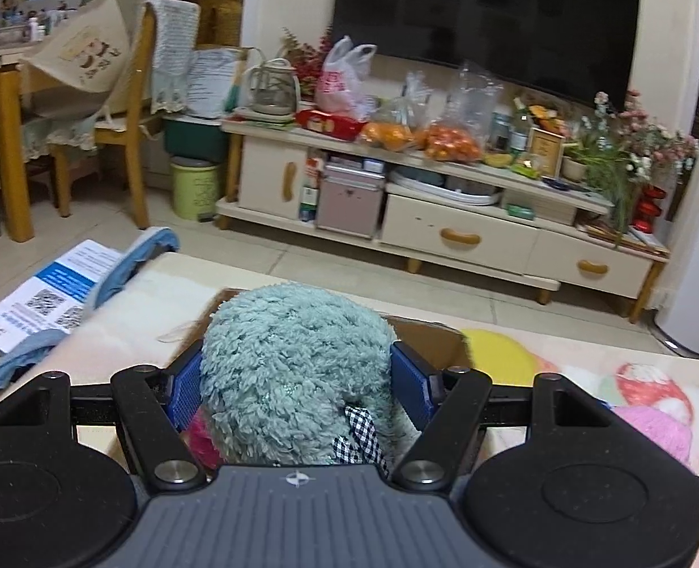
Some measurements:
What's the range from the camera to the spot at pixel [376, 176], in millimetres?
1315 mm
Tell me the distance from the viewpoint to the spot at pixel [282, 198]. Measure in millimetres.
1480 mm
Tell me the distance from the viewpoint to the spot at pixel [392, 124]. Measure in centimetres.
130.3 cm
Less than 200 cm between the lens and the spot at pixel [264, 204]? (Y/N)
Y
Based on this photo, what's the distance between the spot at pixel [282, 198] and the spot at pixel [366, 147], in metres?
0.356 m
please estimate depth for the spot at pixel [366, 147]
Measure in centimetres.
132.9 cm
